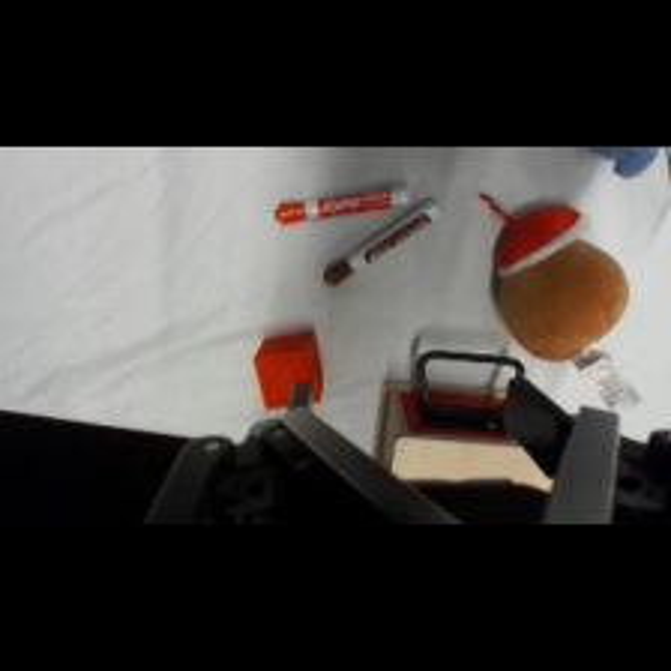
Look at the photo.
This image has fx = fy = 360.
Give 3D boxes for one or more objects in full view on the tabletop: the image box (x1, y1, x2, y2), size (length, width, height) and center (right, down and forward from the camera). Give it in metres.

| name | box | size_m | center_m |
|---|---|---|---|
| brown plush toy | [482, 195, 629, 362] | [0.137, 0.089, 0.080] | [0.193, -0.053, 0.323] |
| red cube | [255, 333, 324, 410] | [0.062, 0.061, 0.048] | [-0.044, 0.032, 0.371] |

